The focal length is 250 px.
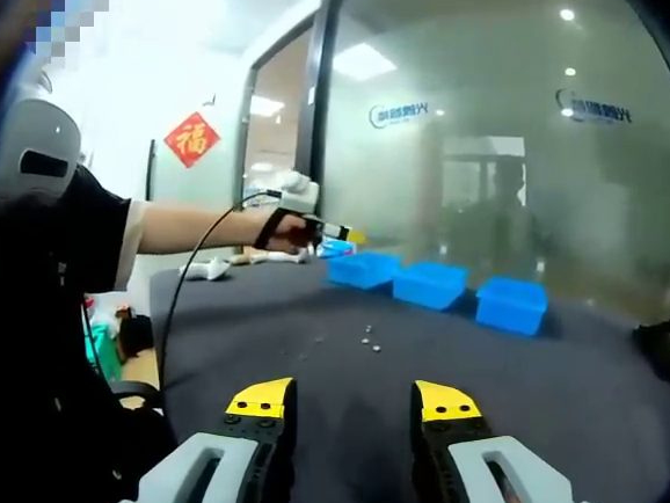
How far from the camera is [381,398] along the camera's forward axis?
190mm

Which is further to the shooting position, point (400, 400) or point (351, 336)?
point (351, 336)

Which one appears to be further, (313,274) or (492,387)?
(313,274)

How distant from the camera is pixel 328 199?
3.371ft

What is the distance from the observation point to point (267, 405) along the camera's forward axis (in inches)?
3.12

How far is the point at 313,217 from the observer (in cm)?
45.0

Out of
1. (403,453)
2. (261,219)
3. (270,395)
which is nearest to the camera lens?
(270,395)

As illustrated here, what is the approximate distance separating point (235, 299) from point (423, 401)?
0.42 m

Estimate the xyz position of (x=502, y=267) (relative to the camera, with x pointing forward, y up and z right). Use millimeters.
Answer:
(539, -36, 440)

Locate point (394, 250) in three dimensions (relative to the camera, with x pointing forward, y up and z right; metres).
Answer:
(0.801, 0.003, 0.198)

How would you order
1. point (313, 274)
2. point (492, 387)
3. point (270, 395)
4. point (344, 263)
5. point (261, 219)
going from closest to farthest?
point (270, 395)
point (492, 387)
point (261, 219)
point (344, 263)
point (313, 274)

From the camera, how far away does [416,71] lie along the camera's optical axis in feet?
2.11

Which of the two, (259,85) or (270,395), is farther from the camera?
(259,85)

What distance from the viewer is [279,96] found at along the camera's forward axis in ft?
4.59

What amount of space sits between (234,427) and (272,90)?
190.2cm

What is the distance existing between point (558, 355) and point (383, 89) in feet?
3.06

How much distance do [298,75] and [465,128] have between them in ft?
3.85

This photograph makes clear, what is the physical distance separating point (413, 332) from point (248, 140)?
1891mm

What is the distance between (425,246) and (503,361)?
51.7cm

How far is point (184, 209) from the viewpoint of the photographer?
35.6 centimetres

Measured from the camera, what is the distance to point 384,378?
0.22m

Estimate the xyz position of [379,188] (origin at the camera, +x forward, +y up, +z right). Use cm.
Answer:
(82.2, 22.0, 15.2)

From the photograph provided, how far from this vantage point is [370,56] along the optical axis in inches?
30.46
